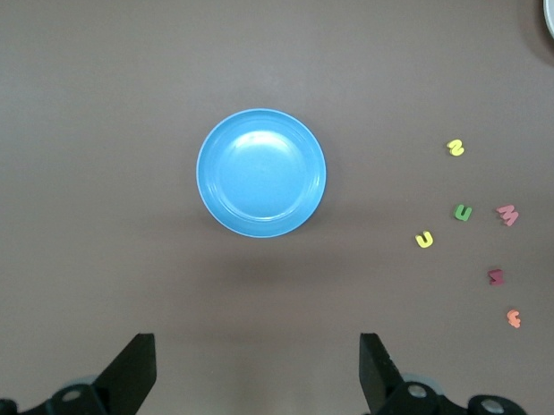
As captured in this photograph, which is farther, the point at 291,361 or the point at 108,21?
the point at 291,361

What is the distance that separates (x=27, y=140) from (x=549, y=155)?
2.727ft

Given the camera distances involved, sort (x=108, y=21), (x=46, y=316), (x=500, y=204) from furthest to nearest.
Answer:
(x=46, y=316), (x=500, y=204), (x=108, y=21)

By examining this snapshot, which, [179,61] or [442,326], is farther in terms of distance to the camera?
[442,326]

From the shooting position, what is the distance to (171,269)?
1.915 feet

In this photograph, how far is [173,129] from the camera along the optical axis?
543 mm

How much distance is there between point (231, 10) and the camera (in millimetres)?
511

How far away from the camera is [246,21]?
1.686 ft

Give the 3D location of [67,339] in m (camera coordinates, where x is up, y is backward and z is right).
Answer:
(-0.233, -0.608, -0.369)

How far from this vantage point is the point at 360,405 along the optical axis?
62.9cm

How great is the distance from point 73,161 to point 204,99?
23.2cm

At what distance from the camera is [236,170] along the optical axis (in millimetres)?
547

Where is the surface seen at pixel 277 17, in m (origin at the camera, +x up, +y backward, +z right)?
(0.282, -0.513, 0.000)

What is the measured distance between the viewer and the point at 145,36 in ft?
1.700

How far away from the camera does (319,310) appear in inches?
23.45

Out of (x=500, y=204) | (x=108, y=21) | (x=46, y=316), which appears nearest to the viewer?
(x=108, y=21)

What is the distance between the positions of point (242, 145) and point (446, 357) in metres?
0.514

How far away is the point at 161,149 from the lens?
0.548 metres

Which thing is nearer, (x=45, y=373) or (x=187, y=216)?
(x=187, y=216)

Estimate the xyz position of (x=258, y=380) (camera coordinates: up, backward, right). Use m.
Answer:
(-0.312, -0.621, -0.034)

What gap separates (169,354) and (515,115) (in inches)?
27.52

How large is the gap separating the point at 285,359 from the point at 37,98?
590 mm

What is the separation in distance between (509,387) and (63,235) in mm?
829
